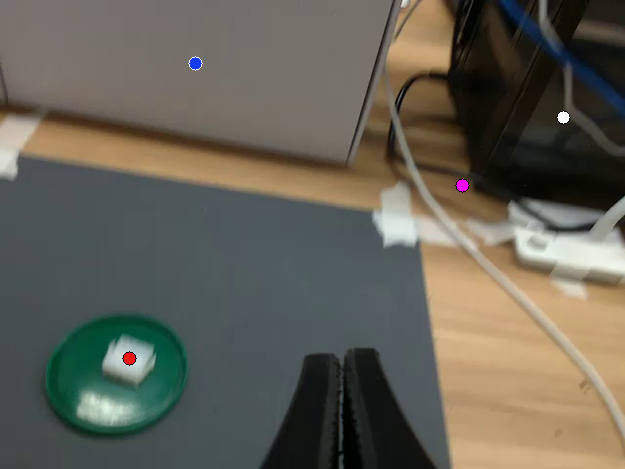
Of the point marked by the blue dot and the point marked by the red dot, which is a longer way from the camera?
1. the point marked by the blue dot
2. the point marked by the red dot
1

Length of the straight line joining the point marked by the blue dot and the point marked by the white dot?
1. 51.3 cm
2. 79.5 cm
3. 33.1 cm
3

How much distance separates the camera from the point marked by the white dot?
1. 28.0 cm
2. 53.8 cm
2

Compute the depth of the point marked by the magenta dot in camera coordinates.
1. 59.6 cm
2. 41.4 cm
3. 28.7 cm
1

